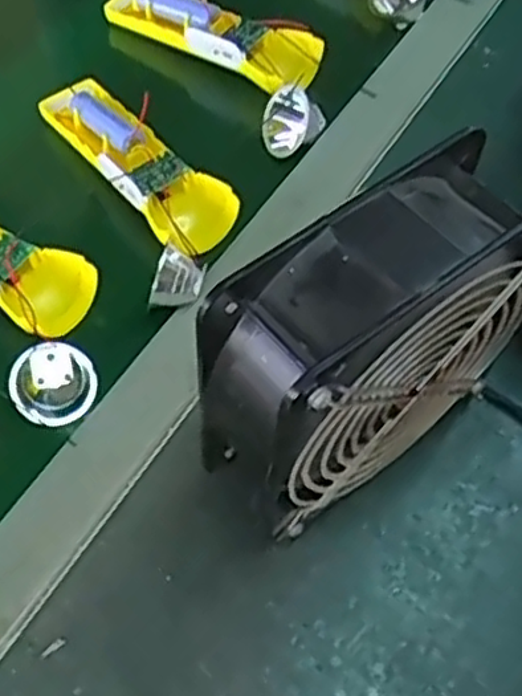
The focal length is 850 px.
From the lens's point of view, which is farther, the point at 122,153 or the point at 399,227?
the point at 122,153

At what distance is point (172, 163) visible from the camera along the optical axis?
0.483 meters

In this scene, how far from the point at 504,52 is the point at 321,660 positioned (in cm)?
35.9

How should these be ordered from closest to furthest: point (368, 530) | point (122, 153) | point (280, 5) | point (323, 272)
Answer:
point (323, 272) < point (368, 530) < point (122, 153) < point (280, 5)

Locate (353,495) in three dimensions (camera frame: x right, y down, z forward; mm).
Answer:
(44, 71, 411)

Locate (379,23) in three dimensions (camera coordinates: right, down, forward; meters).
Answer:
(0.079, -0.217, 0.574)

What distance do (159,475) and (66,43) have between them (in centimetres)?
48.2

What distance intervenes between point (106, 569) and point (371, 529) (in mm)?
126

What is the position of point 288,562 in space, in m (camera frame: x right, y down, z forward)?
(0.012, 0.099, 0.392)

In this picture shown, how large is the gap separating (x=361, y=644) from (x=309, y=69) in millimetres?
350

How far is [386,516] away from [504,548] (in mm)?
55

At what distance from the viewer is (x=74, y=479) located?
40.7 centimetres

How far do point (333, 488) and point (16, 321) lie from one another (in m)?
0.185

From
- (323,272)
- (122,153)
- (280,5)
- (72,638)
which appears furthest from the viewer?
(280,5)

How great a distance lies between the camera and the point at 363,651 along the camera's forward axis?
1.230 ft

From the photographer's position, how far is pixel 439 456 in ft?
1.427

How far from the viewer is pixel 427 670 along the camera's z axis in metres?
0.373

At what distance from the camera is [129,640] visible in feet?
1.213

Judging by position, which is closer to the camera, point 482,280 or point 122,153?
point 482,280

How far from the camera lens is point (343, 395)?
30.2 cm

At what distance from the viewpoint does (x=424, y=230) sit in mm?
313

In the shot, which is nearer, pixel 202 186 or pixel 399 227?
pixel 399 227

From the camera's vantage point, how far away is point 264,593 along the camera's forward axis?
0.386 metres
